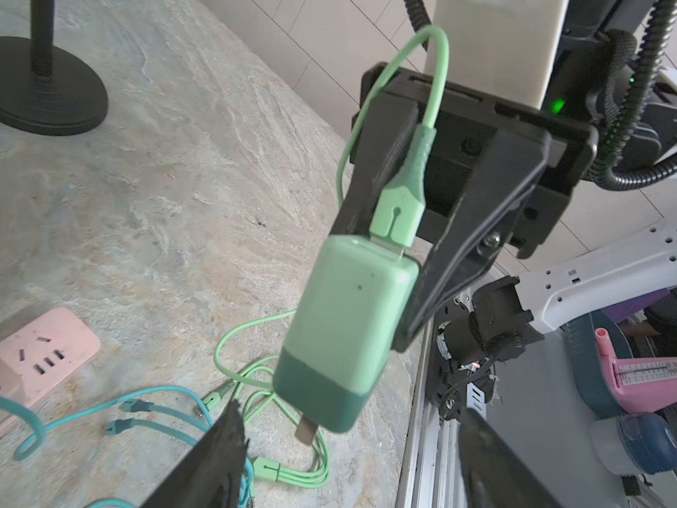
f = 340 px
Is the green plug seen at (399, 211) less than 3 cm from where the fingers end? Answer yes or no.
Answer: no
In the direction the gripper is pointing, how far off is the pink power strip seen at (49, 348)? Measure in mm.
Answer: 116 mm
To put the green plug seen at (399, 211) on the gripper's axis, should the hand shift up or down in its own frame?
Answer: up
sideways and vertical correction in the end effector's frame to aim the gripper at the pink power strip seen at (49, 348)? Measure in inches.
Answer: left: 8.4 in, down: 3.7 in
